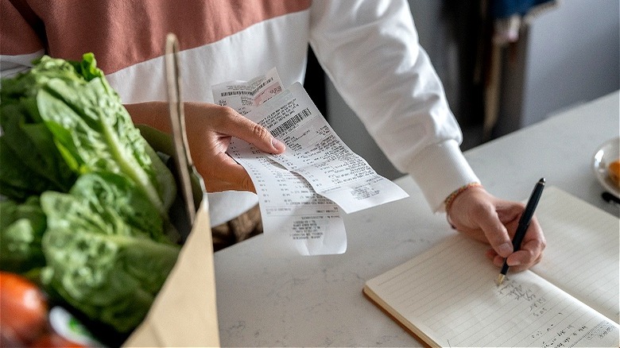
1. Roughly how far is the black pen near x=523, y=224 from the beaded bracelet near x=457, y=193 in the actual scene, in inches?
4.1 in
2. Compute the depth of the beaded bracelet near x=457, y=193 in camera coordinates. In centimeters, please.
119.1 cm
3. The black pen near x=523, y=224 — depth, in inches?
44.3 in
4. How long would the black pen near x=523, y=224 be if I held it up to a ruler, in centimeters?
14.2 cm
